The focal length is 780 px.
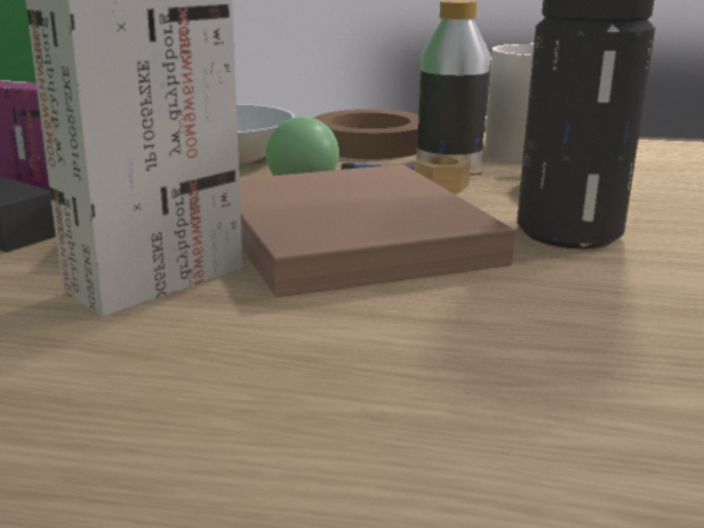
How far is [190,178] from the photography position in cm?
41.1

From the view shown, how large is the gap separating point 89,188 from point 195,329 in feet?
0.282

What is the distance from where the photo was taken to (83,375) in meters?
0.340

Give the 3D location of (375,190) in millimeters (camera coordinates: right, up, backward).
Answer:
(16, 50, -531)

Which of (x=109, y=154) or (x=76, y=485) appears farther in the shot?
(x=109, y=154)

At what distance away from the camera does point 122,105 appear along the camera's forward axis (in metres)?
0.369

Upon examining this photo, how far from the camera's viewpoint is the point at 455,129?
0.648 metres

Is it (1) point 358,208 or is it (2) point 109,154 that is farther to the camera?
(1) point 358,208

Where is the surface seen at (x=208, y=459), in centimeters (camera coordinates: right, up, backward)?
(-5.3, -7.2, -28.6)

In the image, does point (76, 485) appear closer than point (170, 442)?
Yes

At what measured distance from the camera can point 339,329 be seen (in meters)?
0.387

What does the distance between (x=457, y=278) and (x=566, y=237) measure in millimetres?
86

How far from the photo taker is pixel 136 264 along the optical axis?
0.400 metres

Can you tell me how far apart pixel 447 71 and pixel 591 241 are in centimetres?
21.4

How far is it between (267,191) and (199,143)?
11.9 centimetres

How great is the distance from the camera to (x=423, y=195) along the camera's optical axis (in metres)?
0.520

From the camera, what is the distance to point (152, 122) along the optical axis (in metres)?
0.384
